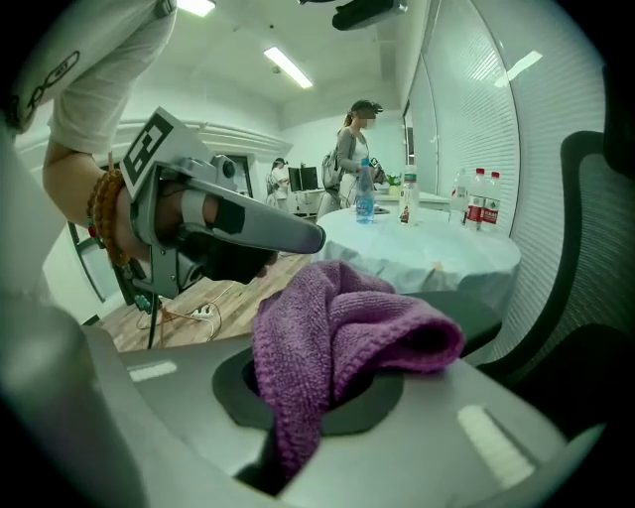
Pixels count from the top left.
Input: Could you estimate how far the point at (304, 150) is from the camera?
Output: about 3.62 metres
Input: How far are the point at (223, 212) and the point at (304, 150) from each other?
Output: about 4.46 metres
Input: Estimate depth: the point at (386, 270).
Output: about 0.29 metres
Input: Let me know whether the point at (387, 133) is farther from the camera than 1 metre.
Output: yep
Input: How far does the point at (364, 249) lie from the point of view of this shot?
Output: about 0.34 metres
